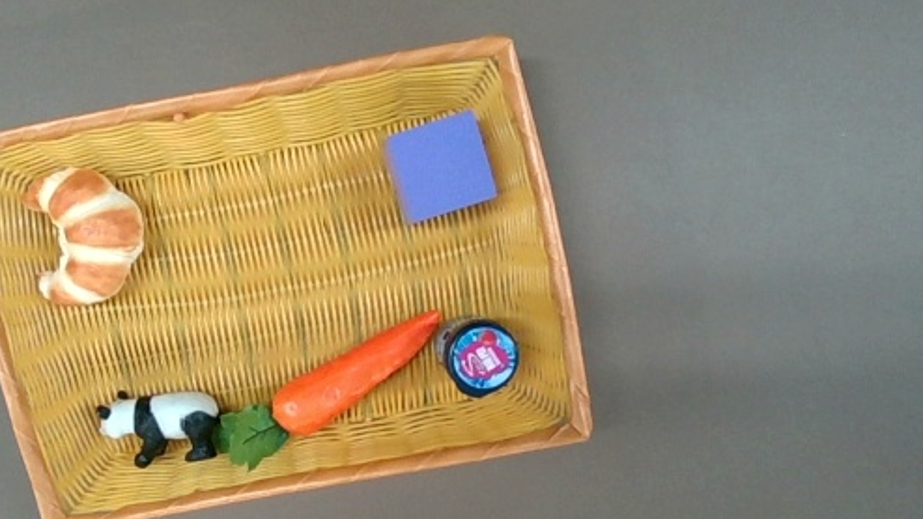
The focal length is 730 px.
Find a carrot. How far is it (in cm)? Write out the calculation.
Location: (354, 374)
Edges: (275, 421), (433, 335)
Apparent span = √((433 − 275)² + (421 − 335)²) = 180 px
Actual span ≈ 13.1 cm
Distance from the camera = focal length × actual span / apparent span = 730 × 13.1 / 180 = 53.1 cm
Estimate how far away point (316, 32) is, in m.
0.542
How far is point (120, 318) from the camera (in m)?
0.553
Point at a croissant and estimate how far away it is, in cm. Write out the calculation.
Location: (90, 234)
Edges: (78, 168), (98, 303)
Apparent span = √((98 − 78)² + (303 − 168)²) = 136 px
Actual span ≈ 9.6 cm
Distance from the camera = focal length × actual span / apparent span = 730 × 9.6 / 136 = 51.5 cm
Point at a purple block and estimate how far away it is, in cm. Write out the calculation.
Location: (440, 167)
Edges: (394, 182), (486, 153)
Apparent span = √((486 − 394)² + (182 − 153)²) = 96 px
Actual span ≈ 6.5 cm
Distance from the camera = focal length × actual span / apparent span = 730 × 6.5 / 96 = 49.4 cm
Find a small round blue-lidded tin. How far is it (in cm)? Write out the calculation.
Location: (482, 357)
Edges: (470, 323), (493, 392)
Apparent span = √((493 − 470)² + (392 − 323)²) = 73 px
Actual span ≈ 4.8 cm
Distance from the camera = focal length × actual span / apparent span = 730 × 4.8 / 73 = 48.0 cm
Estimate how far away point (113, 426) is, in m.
0.533
